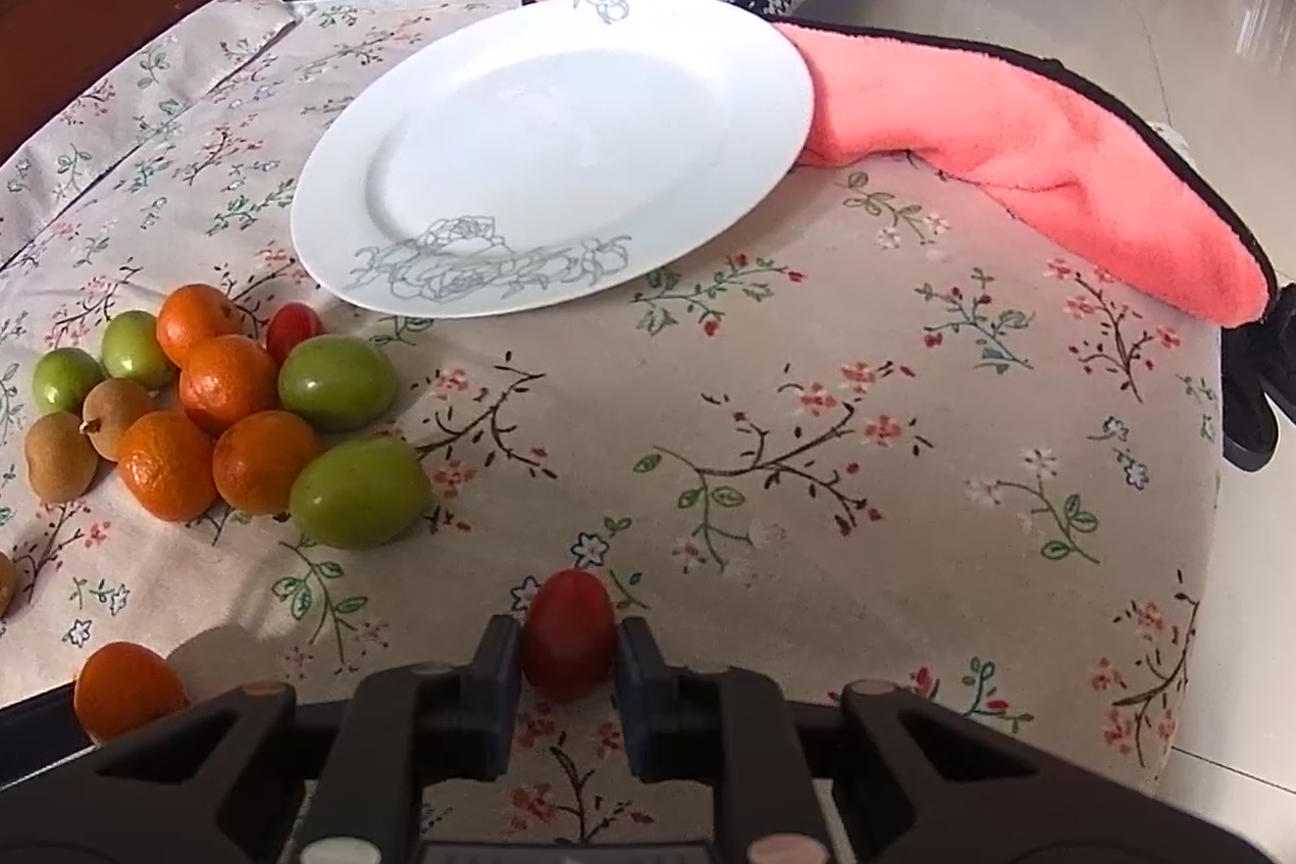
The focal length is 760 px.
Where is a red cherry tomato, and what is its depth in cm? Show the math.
Pixel: (567, 631)
Edge pixels: (565, 701), (575, 568)
Apparent size = √((575 - 565)² + (701 - 568)²) = 133 px
Actual size ≈ 2.6 cm
Depth = focal length · actual size / apparent size = 760 · 2.6 / 133 = 14.9 cm
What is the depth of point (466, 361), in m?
0.226
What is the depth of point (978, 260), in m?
0.225
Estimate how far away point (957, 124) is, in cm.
22.2
